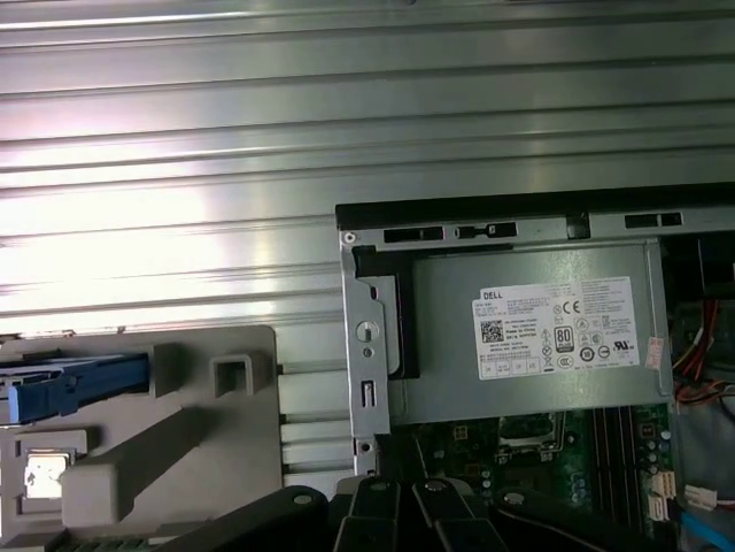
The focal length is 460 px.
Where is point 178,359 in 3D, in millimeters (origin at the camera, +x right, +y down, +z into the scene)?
(-149, 61, 357)

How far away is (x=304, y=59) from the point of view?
379 millimetres

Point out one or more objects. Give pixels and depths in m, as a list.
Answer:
- grey plastic holder [171,438]: 0.303 m

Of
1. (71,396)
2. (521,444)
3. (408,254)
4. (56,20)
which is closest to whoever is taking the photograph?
(408,254)

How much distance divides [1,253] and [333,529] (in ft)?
1.311

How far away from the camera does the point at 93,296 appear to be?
365 mm

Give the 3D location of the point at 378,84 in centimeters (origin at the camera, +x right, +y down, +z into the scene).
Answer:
(0.9, -16.5, 37.9)

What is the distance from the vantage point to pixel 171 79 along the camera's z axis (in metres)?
0.376

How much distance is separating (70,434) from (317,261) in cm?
22.9

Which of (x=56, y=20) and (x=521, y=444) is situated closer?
(x=521, y=444)

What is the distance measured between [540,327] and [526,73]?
0.267 m

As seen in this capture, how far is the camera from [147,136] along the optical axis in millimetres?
373

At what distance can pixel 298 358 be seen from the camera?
14.39 inches

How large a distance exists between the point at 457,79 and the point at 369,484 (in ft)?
1.168

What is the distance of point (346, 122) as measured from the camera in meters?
0.377

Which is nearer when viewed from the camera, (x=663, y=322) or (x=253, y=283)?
(x=663, y=322)

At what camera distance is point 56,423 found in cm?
34.8

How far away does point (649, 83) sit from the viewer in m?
0.385
